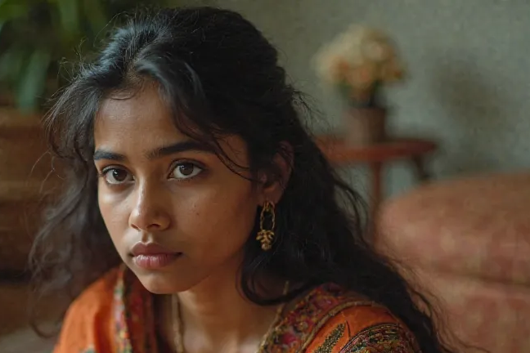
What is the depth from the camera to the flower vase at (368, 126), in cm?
312.7
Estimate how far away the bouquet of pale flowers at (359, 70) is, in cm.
312.7
